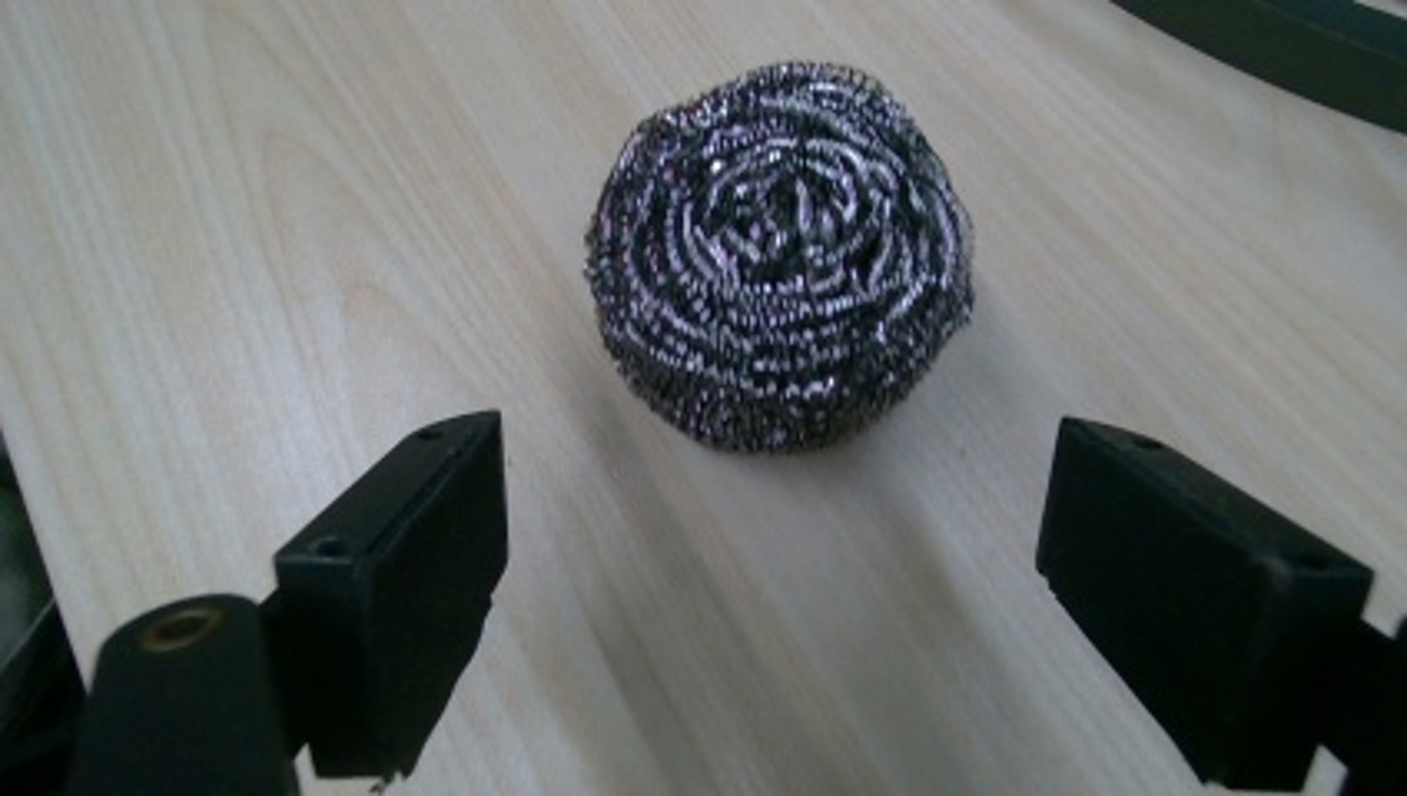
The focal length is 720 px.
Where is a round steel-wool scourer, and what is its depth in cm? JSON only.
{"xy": [778, 237], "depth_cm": 10.1}
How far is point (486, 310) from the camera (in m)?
0.142
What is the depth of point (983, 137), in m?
0.149
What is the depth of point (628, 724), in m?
0.119
